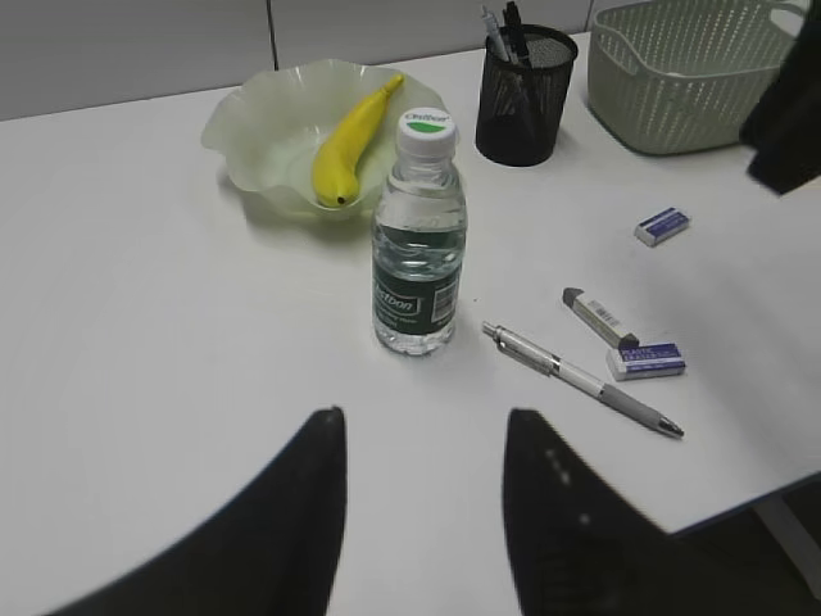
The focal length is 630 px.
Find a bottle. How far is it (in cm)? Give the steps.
Position in the image: (420, 236)
Opposite edges: (374, 227), (466, 235)
Size in pixels = sqrt((466 - 374)^2 + (235 - 227)^2) = 92 px
Actual size ≈ 5.5 cm
Depth = focal length * actual size / size in pixels = 630 * 5.5 / 92 = 37.7 cm
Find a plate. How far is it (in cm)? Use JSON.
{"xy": [263, 135], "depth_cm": 58.0}
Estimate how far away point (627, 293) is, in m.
0.486
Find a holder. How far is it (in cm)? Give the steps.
Position in the image: (525, 96)
Opposite edges: (483, 85), (562, 105)
Size in pixels = sqrt((562 - 483)^2 + (105 - 85)^2) = 81 px
Actual size ≈ 7.3 cm
Depth = focal length * actual size / size in pixels = 630 * 7.3 / 81 = 56.8 cm
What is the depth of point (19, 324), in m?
0.445
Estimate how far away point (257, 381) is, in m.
0.419
